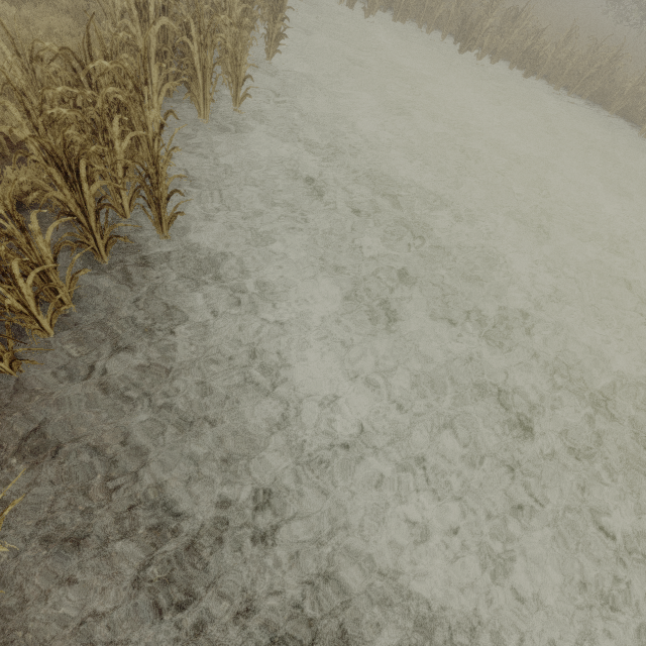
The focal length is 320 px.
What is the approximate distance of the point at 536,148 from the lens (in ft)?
36.0

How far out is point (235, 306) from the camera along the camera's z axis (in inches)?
174

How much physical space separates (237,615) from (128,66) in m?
6.22

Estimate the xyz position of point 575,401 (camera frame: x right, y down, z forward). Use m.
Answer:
(4.07, 1.26, 5.20)

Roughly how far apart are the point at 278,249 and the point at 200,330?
1.89 metres

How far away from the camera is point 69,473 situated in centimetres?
298

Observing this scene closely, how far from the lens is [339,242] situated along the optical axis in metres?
5.71

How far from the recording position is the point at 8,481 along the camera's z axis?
284cm

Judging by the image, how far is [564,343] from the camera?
5.90m

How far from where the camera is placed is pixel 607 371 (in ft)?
18.9

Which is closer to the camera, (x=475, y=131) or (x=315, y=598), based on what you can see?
(x=315, y=598)

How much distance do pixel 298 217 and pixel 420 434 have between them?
13.3 feet

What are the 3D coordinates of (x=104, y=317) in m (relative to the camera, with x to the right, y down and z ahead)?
(-2.61, -0.07, 3.85)

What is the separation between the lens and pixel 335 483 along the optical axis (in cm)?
356

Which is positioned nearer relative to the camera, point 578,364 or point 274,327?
point 274,327

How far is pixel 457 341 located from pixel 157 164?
190 inches

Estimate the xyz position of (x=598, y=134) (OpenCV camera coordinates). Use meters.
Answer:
(11.01, -7.54, 12.93)

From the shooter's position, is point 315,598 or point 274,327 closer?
point 315,598

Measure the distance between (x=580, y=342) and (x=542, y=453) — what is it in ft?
9.08

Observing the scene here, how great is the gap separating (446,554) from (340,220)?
5.21m

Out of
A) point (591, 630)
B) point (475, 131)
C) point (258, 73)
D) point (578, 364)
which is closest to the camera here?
point (591, 630)

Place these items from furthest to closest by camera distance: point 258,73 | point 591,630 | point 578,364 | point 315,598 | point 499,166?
point 499,166
point 258,73
point 578,364
point 591,630
point 315,598

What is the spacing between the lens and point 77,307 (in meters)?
3.82
